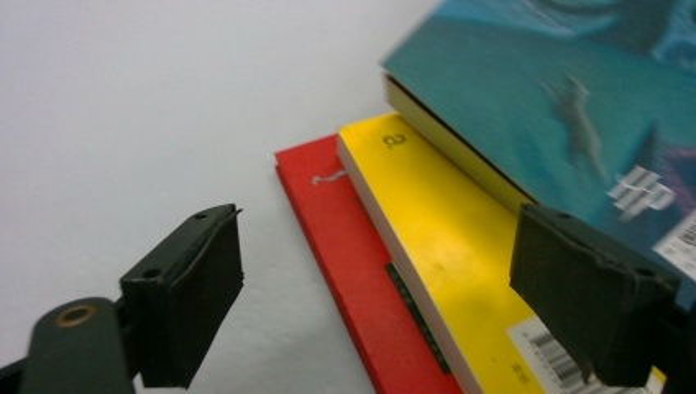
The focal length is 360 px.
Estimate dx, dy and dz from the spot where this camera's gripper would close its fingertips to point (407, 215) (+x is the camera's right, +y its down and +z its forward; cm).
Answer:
(1.2, -0.1, 1.4)

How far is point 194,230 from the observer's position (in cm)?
7.5

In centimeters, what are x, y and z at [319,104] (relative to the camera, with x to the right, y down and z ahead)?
(-1.7, -5.3, 20.4)

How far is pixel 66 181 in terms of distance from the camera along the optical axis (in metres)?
0.172

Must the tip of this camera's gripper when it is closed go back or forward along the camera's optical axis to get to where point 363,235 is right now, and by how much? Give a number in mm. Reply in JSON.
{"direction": "forward", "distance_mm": 27}

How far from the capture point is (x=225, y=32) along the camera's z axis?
0.820 feet

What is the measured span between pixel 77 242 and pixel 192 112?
0.288 feet

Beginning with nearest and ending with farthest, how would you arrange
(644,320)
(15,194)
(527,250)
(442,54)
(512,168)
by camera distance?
(644,320) → (527,250) → (512,168) → (442,54) → (15,194)

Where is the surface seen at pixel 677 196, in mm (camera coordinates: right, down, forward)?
(95, 0, 102)

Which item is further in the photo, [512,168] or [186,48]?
[186,48]

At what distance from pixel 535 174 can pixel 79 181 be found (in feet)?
0.655

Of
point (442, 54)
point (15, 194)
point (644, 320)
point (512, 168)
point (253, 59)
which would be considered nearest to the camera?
point (644, 320)

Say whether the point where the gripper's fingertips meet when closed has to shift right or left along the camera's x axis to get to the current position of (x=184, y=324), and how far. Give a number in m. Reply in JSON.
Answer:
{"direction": "left", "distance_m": 0.039}

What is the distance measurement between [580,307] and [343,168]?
0.109 metres

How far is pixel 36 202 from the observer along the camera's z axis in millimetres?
165

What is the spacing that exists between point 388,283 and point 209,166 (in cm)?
10.7

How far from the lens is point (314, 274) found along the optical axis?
0.143 meters

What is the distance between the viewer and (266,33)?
0.814 ft

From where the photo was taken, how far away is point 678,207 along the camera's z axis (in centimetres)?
10.1

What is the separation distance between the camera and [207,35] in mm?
247

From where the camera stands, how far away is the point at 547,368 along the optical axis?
0.322ft

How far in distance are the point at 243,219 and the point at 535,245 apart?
11.9 centimetres

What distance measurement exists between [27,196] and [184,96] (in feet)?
0.299

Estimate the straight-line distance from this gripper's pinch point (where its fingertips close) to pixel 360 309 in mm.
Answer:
33

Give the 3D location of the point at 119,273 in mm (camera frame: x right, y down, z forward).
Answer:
(-93, 31, 144)

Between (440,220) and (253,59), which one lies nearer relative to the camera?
(440,220)

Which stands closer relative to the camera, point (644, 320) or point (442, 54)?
point (644, 320)
